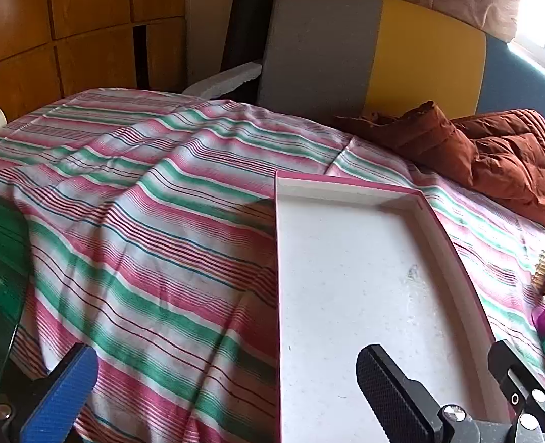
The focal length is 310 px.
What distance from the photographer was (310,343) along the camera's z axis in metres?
0.216

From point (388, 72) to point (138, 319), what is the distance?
39.54 inches

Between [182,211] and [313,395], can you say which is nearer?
[313,395]

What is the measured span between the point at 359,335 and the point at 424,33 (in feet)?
3.289

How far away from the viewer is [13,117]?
0.603 m

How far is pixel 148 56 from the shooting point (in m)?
1.070

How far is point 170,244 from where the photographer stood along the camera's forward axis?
0.285 m

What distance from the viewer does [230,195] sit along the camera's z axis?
355mm

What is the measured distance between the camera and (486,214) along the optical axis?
0.421 m

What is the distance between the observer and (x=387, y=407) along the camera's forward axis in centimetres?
7.9

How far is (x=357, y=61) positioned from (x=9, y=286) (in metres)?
1.056

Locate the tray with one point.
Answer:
(354, 304)

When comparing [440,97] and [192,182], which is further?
[440,97]

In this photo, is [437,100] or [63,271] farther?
[437,100]

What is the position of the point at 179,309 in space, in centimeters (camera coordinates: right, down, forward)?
(-7.2, 6.9, 22.7)

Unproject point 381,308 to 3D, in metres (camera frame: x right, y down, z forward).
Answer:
(0.096, 0.072, 0.249)

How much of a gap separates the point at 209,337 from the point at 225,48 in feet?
3.894

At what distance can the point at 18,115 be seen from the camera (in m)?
0.621
